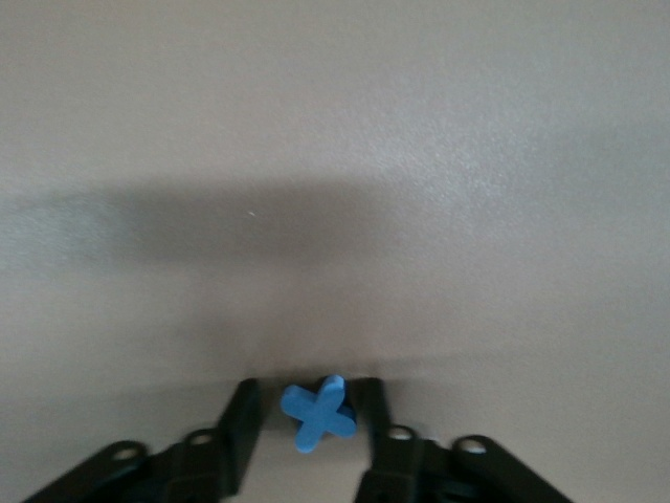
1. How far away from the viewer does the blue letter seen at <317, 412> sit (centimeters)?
~15.0 centimeters
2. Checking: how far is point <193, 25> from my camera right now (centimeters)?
~13.9 centimeters
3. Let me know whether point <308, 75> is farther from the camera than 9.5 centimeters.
yep
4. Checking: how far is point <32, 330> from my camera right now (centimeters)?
~15.2 centimeters
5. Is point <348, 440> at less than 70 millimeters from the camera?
nope
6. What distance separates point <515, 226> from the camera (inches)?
~5.8 inches
